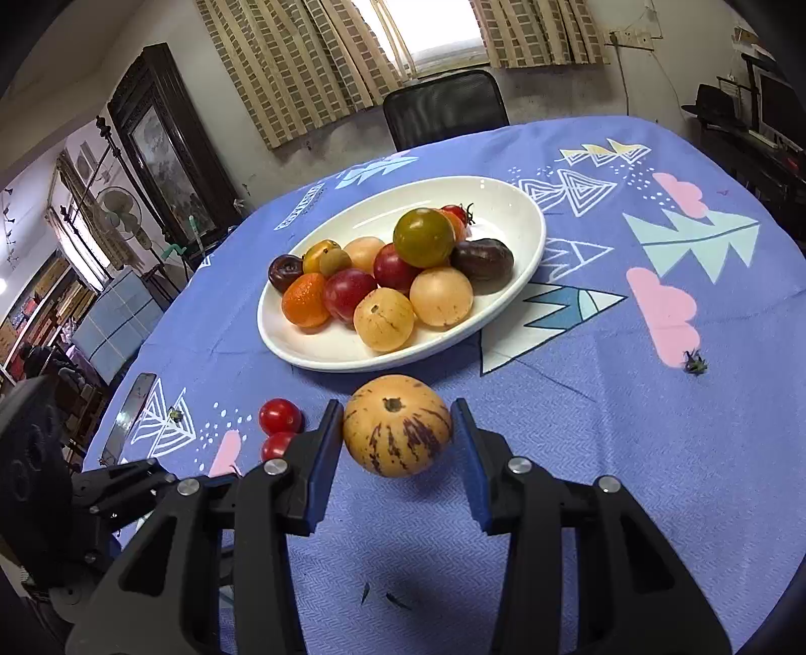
Adding atmospheric haze in post, where far objects fade toward gray, which of the bigger round tomato at (x=278, y=414) or the yellow-green fruit at (x=396, y=428) would fade more toward gray? Return JSON. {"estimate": "the bigger round tomato"}
Consider two claims. First: the yellow-green fruit at (x=396, y=428) is farther from the lens than the bigger round tomato at (x=278, y=414). Second: the bigger round tomato at (x=278, y=414) is farther from the lens than the yellow-green fruit at (x=396, y=428). Which one is wrong, the second claim or the first claim? Return JSON. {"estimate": "the first claim"}
